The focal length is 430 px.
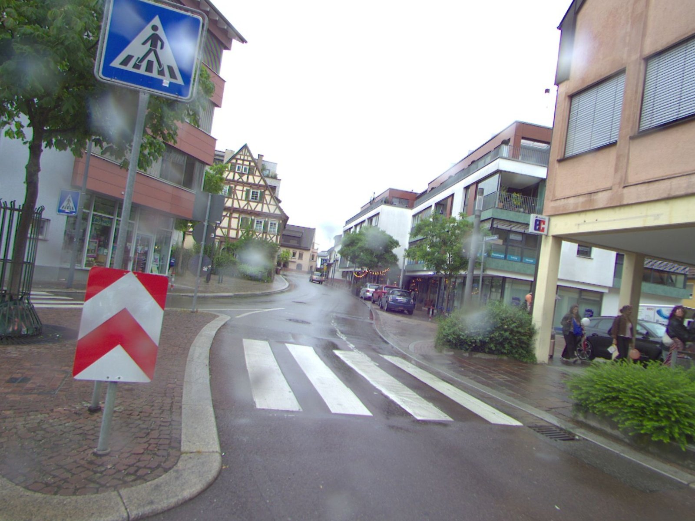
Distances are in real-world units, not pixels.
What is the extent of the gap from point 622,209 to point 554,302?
2.73 m

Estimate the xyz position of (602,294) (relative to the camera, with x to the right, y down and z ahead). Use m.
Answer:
(16.34, 2.12, 27.13)

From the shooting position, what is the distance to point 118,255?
62.2 ft

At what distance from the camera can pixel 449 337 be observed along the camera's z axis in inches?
418

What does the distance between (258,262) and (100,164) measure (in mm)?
28917

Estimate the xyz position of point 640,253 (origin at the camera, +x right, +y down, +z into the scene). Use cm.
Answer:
(770, -16, 1112)

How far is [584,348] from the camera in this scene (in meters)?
11.9

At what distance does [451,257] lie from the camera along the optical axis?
2655cm

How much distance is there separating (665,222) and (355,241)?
1338 inches

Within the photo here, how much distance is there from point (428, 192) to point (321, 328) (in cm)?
3599

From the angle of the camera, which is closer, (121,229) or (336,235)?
(121,229)

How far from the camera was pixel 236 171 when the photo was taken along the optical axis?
149ft

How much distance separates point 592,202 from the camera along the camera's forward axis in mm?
9281

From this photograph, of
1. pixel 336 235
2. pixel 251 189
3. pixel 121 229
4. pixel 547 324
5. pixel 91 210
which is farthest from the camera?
pixel 336 235

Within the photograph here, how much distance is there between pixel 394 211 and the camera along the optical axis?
46.3 m

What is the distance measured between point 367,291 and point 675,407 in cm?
3127

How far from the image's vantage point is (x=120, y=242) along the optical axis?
21.8 meters

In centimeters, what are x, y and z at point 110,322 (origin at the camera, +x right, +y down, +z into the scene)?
(-446, 113, 816)

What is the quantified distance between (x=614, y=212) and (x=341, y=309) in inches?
595

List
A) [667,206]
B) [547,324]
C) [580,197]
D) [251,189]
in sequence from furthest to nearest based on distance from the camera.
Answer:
[251,189] → [547,324] → [580,197] → [667,206]

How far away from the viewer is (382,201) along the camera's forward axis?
47092mm

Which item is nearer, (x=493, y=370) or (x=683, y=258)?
(x=493, y=370)

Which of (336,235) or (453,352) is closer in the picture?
(453,352)
